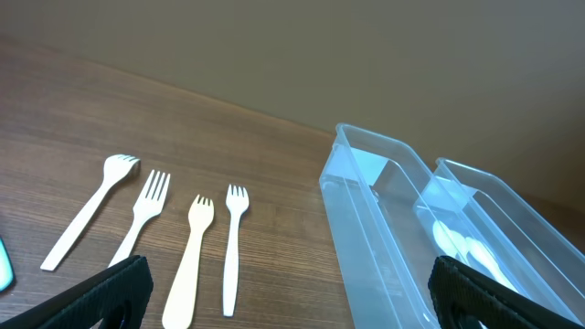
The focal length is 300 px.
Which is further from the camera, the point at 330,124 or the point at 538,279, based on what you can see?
the point at 330,124

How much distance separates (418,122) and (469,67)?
0.473ft

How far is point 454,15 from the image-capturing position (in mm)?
535

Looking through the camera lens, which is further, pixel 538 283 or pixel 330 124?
pixel 330 124

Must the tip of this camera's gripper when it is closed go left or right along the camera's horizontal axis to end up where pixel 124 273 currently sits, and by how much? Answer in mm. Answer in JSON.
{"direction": "left", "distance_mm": 45}

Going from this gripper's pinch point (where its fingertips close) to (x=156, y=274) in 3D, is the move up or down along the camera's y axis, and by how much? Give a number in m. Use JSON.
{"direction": "down", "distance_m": 0.061}

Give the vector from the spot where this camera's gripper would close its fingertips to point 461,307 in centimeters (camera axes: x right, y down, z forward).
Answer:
(4.7, 0.5, -1.5)

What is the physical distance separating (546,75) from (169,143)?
0.74 m

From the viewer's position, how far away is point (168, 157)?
0.39m

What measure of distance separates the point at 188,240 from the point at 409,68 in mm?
519

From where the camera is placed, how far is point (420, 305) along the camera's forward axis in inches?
7.79

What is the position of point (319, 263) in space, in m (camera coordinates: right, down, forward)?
(0.030, 0.110, 0.332)

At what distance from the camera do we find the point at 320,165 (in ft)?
1.70

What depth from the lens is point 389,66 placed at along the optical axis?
1.910 feet

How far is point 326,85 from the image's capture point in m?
0.60

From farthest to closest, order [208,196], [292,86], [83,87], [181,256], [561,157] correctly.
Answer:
[561,157], [292,86], [83,87], [208,196], [181,256]

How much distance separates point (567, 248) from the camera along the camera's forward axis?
379 millimetres

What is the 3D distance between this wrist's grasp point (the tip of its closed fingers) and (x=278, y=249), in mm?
241

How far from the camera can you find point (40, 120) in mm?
365

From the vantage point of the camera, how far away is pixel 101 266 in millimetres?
244

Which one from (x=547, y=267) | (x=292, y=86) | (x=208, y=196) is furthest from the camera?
(x=292, y=86)

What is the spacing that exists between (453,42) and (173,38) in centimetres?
52.4

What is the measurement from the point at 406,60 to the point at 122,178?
0.53m

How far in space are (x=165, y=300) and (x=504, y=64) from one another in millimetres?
707

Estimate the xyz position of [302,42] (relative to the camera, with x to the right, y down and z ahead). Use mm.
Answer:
(18, -227, 548)

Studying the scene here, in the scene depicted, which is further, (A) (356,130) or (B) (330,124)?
(B) (330,124)

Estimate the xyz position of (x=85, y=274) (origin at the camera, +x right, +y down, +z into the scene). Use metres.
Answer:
(-0.165, 0.087, 0.234)
